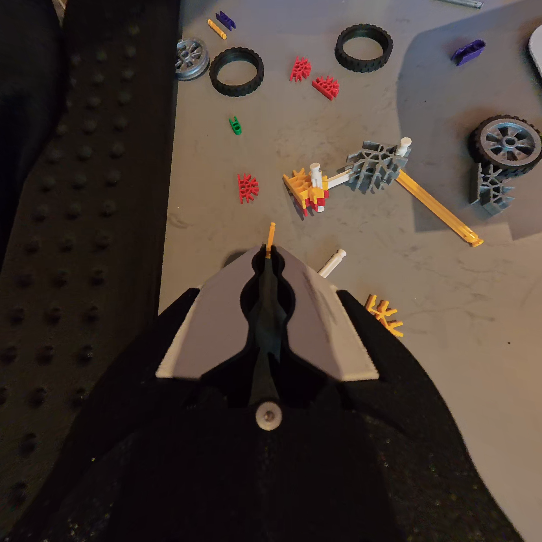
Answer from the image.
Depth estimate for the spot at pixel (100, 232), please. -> About 5.6 inches.
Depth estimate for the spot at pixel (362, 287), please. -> About 5.8 inches.
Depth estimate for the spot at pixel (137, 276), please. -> About 5.5 inches.
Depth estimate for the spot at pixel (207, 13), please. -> About 8.3 inches.
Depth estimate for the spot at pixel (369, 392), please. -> About 2.4 inches.
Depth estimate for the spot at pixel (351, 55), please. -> About 7.5 inches.
